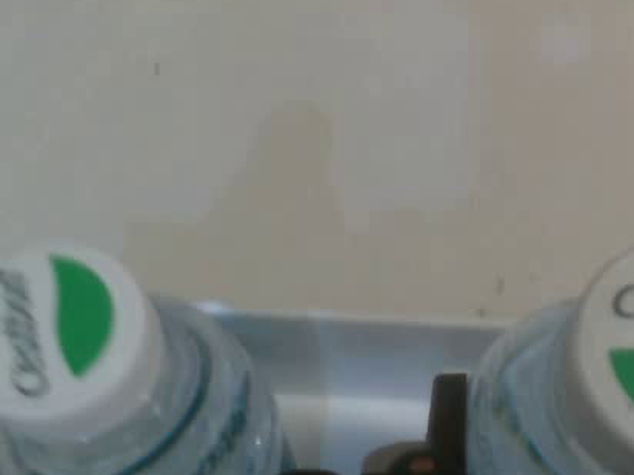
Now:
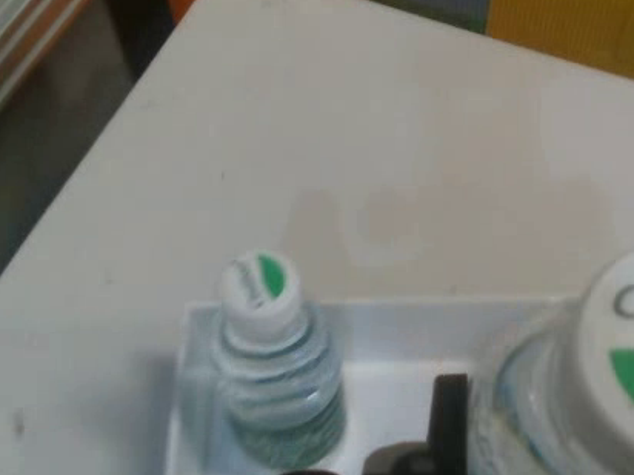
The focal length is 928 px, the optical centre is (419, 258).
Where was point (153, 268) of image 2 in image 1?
[29, 215]
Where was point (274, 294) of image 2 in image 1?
[81, 360]
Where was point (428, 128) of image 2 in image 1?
[480, 26]
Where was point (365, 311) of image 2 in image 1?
[346, 329]
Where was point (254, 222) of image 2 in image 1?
[197, 153]
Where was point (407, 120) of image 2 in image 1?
[448, 12]
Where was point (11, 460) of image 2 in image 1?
out of view
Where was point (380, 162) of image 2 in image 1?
[402, 73]
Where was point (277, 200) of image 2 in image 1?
[237, 122]
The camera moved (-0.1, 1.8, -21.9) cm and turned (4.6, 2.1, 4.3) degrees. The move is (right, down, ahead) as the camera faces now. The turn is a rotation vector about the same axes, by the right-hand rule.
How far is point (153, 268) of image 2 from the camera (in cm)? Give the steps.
Same point in image 1: (29, 215)
Lens distortion: small
Corrected for the turn = (29, 215) rotated by (-4.6, -2.1, -4.3) degrees = (-11, 321)
Shift in x = -11 − 153 = -164 px
Pixels from centre = -11 − 419 = -430 px
Depth = (focal length × move right − pixels from centre × move ahead) / shift = (928 × (-0.1) − (-430) × (-21.9)) / (-164) = (-92.8 − 9417) / (-164) = -9509.8 / (-164) = 58.0 cm
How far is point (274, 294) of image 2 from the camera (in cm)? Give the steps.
Same point in image 1: (81, 360)
Lens distortion: small
Corrected for the turn = (81, 360) rotated by (-4.6, -2.1, -4.3) degrees = (49, 465)
Shift in x = 49 − 274 = -225 px
Pixels from centre = 49 − 419 = -370 px
Depth = (focal length × move right − pixels from centre × move ahead) / shift = (928 × (-0.1) − (-370) × (-21.9)) / (-225) = (-92.8 − 8103) / (-225) = -8195.8 / (-225) = 36.4 cm
